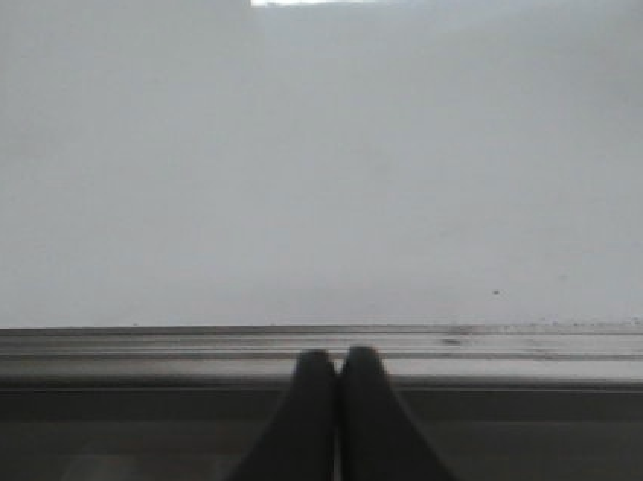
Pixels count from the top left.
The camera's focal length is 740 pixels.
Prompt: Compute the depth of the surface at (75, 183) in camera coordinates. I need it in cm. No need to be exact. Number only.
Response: 28

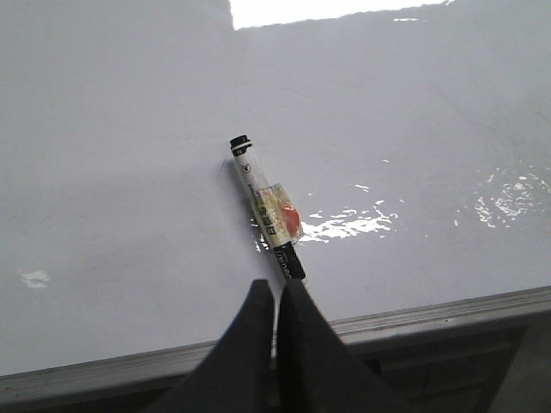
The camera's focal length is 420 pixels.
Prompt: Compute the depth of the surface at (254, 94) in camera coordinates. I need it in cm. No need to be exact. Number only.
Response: 31

